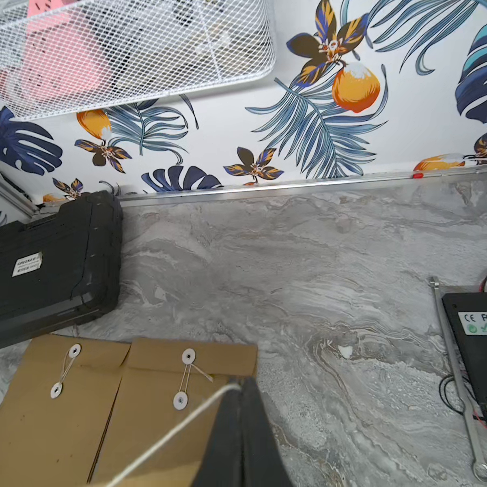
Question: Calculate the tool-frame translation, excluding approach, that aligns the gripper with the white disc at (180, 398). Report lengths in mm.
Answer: left by 105, then down by 330

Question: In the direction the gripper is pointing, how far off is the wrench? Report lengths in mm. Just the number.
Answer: 120

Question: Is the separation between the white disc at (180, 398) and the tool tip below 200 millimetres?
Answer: No.

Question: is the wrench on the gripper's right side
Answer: Yes.

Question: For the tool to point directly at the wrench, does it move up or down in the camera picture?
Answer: down

